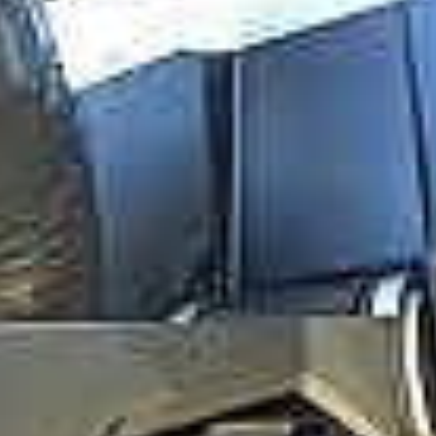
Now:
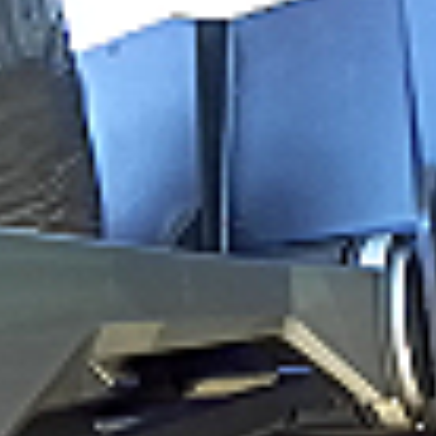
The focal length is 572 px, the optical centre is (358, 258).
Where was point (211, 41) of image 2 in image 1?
[218, 74]
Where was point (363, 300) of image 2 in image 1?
[376, 347]
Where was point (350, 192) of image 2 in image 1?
[359, 227]
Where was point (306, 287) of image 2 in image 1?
[319, 341]
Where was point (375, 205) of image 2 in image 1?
[384, 239]
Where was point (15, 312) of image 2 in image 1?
[38, 409]
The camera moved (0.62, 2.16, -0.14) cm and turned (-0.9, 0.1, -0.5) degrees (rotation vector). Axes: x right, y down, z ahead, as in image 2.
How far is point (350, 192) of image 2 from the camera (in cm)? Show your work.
Same point in image 1: (359, 227)
Lens distortion: small
With the camera's turn undone = (359, 227) rotated by (0.9, -0.1, 0.5) degrees = (358, 218)
Disparity in y = 218 - 192 = 26 px
Pixels from centre = 218 - 258 = -40 px
Depth = (focal length * move down - pixels from centre * move ahead) / disparity = (572 * 2.16 - (-40) * (-0.14)) / 26 = (1235.52 - 5.6) / 26 = 1229.92 / 26 = 47.3 cm
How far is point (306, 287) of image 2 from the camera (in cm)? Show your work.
Same point in image 1: (319, 341)
Lens distortion: small
With the camera's turn undone = (319, 341) rotated by (0.9, -0.1, 0.5) degrees = (317, 332)
Disparity in y = 332 - 287 = 45 px
Pixels from centre = 332 - 258 = 74 px
Depth = (focal length * move down - pixels from centre * move ahead) / disparity = (572 * 2.16 - 74 * (-0.14)) / 45 = (1235.52 - (-10.36)) / 45 = 1245.88 / 45 = 27.7 cm
